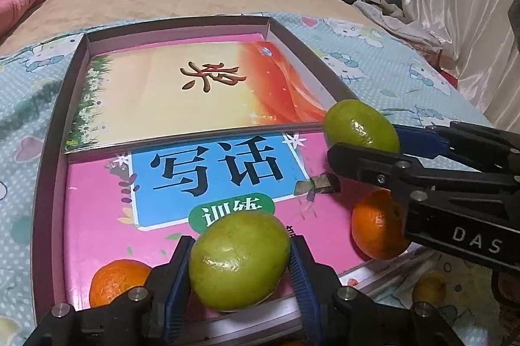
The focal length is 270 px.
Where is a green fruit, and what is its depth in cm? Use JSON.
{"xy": [239, 260], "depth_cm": 9.4}
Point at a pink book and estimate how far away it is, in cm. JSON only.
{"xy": [94, 224], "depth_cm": 13.8}
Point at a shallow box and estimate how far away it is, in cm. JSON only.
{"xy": [49, 140], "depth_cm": 13.7}
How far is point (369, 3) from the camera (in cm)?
116.4
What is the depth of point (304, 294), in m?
0.085
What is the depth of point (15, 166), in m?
0.144
